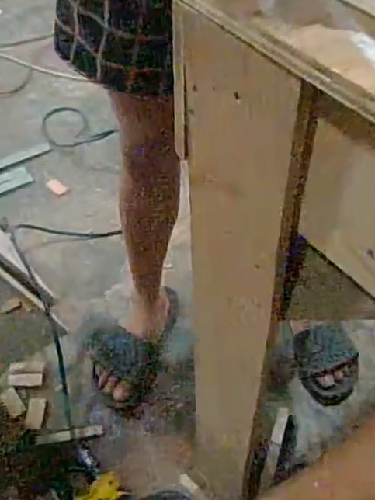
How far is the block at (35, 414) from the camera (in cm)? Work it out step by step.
Edge pixels: (39, 397), (32, 430)
Actual span ≈ 6.2 cm
Span in the image = √((39 - 32)² + (430 - 397)²) = 34 px
Focal length ≈ 550 px
Depth = focal length · actual span / span in the image = 550 · 6.2 / 34 = 100.3 cm
